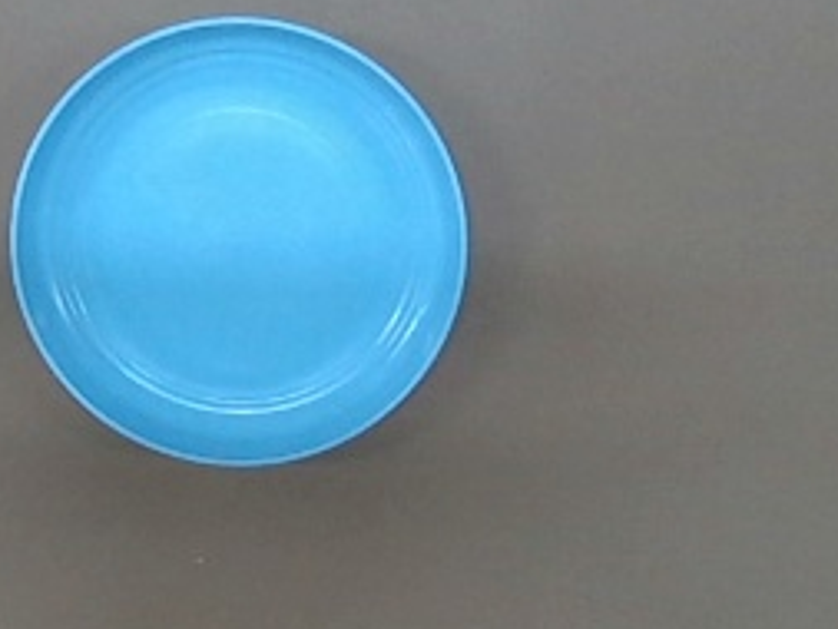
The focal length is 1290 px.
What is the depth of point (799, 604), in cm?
59.8
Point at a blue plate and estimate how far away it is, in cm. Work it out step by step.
Pixel: (243, 243)
Opposite edges: (11, 241), (468, 241)
Apparent size = 468 - 11 = 457 px
Physical size ≈ 19.8 cm
Depth = focal length × physical size / apparent size = 1290 × 19.8 / 457 = 55.9 cm
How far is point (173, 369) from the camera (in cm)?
58.0
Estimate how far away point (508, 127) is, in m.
0.566
